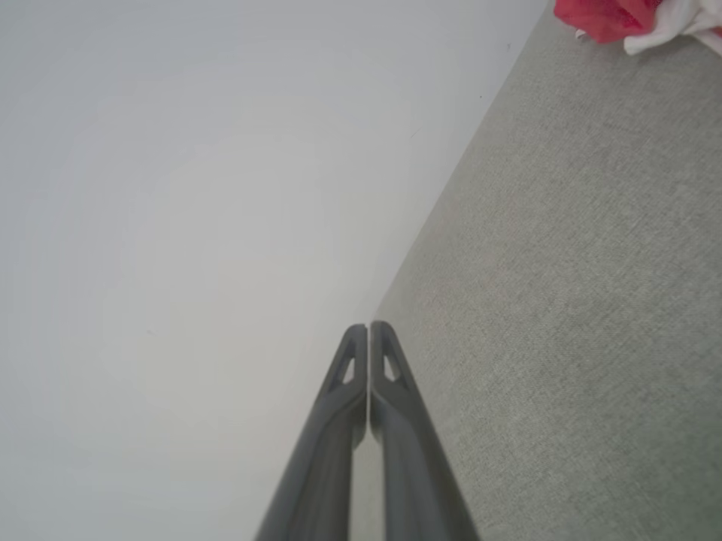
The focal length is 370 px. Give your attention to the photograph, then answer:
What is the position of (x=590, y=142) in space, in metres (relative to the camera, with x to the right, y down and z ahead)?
(0.125, -0.070, 0.199)

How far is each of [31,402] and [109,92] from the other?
547 mm

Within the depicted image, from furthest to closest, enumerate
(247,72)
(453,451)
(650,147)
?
1. (247,72)
2. (453,451)
3. (650,147)

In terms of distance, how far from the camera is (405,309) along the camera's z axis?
0.36m

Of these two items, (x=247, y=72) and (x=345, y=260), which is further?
(x=345, y=260)

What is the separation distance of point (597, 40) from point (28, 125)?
1.808 feet

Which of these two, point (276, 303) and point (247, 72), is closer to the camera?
point (247, 72)

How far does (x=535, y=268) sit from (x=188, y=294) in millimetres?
493

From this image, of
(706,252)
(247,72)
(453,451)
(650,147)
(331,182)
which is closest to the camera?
(706,252)

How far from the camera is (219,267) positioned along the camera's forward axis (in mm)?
535

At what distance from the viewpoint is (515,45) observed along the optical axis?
48.0 cm

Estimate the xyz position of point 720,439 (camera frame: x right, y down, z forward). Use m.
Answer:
(0.113, 0.053, 0.110)

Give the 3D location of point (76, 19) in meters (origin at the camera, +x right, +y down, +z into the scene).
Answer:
(-0.291, -0.257, 0.360)

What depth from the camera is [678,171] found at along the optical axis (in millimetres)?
146

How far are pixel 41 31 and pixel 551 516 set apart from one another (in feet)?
1.89

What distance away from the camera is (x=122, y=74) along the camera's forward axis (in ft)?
1.30

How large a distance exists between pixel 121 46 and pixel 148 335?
0.40 m

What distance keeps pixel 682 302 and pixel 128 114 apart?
518 mm

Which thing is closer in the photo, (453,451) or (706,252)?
(706,252)

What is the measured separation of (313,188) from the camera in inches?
20.96

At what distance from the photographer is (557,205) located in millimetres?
206

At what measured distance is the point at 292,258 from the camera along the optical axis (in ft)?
1.84

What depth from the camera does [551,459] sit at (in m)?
0.16
